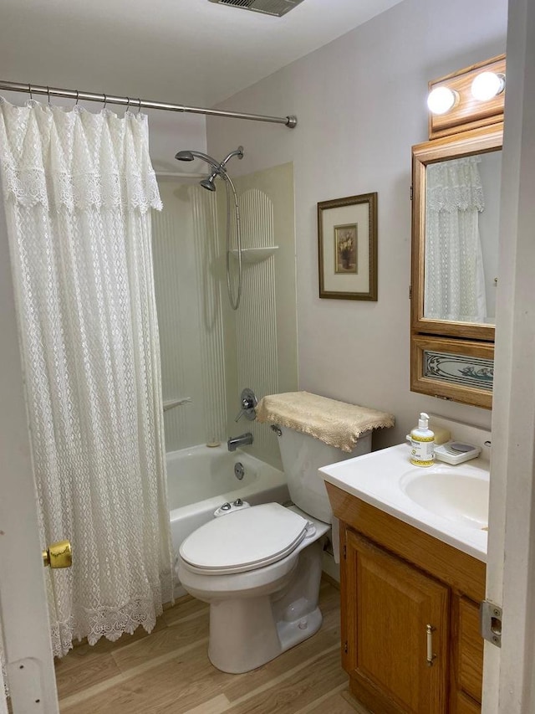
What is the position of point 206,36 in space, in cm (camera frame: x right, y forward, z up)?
(-24, 216, 127)

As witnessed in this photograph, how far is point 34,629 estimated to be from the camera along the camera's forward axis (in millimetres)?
694

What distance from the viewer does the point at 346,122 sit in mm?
2176

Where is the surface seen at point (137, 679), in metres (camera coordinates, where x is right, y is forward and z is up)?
(-0.49, 2.03, -1.20)

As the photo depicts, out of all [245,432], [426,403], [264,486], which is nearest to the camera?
[426,403]

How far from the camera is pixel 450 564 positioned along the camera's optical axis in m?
1.39

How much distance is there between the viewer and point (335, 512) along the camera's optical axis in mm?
1806

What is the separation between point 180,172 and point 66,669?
7.93 ft

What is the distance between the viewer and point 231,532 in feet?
6.93

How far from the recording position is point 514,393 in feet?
2.48

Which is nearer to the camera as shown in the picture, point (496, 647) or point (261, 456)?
point (496, 647)

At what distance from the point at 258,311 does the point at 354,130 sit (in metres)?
1.06

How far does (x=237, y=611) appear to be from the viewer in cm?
204

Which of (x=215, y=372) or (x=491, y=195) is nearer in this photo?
(x=491, y=195)

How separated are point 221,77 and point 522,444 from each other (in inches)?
96.1

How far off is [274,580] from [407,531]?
0.67 m

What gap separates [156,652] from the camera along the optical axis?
2.17 meters

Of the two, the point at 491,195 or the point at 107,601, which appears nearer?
the point at 491,195

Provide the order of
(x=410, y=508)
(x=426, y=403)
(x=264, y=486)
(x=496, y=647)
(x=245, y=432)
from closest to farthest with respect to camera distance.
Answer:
(x=496, y=647)
(x=410, y=508)
(x=426, y=403)
(x=264, y=486)
(x=245, y=432)

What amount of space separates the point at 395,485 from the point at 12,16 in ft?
6.89

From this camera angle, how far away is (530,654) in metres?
0.77

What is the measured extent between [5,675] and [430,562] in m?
1.07

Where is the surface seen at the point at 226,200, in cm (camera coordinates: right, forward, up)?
(-22, 299, 86)
